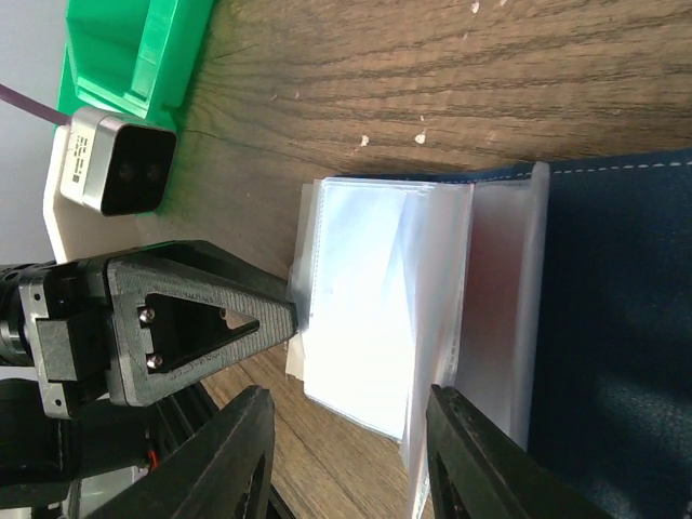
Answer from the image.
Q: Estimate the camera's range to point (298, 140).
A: 232 millimeters
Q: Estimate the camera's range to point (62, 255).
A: 187 millimeters
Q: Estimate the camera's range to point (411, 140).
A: 169 millimeters
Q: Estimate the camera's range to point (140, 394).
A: 185 millimeters
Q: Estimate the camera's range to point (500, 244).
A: 126 millimeters
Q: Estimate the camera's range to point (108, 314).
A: 179 millimeters
